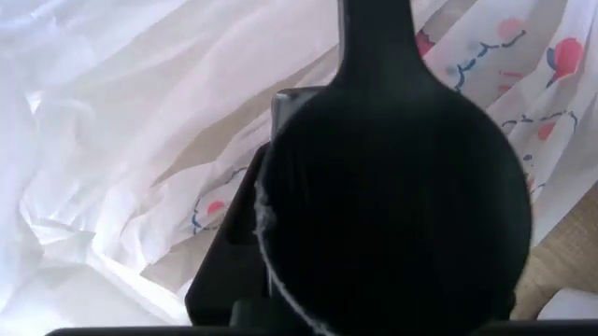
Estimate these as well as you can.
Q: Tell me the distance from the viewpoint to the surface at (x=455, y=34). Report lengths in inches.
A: 8.7 in
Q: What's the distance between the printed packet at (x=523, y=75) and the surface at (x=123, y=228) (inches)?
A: 10.2 in
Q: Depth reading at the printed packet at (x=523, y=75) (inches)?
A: 7.3 in
